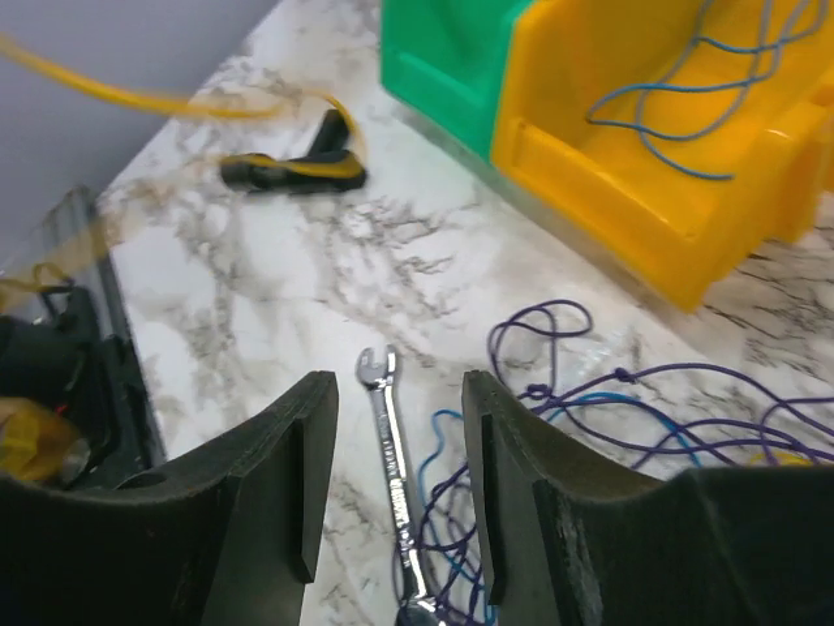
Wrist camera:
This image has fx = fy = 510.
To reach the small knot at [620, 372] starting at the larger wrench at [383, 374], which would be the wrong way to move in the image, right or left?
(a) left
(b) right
a
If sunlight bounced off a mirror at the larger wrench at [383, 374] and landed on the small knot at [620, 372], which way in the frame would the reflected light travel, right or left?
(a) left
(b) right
b
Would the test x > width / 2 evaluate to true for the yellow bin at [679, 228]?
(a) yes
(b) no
a
